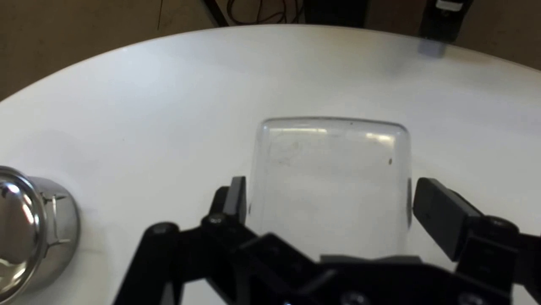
lens-to-spot at pixel 239,95 distance	25.1 centimeters
range to the spot at pixel 290,169	17.5 centimeters
the spot at pixel 462,184 vs the spot at pixel 310,198 nearer camera	The spot at pixel 310,198
the spot at pixel 148,289 distance to camera	8.2 centimeters
